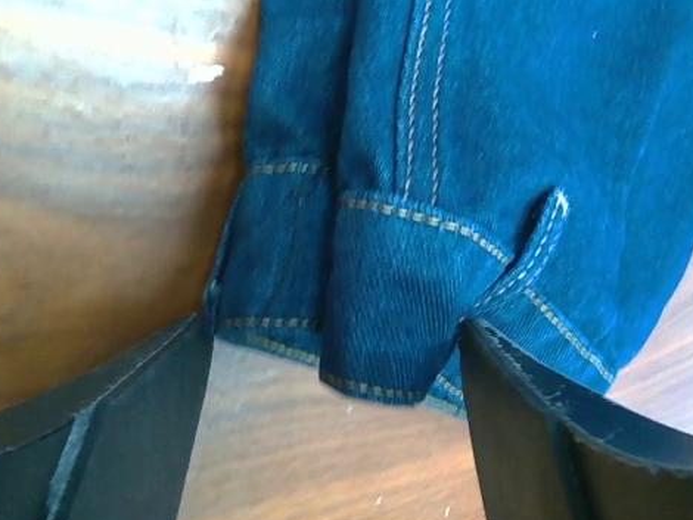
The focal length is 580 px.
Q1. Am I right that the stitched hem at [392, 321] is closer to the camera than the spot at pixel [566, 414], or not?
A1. No.

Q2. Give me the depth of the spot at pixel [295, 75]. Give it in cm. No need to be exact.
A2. 14cm.

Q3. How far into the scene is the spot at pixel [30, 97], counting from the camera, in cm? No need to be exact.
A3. 12cm.

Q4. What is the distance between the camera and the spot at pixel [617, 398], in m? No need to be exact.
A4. 0.34m.

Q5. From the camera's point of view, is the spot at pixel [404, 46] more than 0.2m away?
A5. No.

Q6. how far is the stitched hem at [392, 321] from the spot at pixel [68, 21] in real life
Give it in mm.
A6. 93mm.

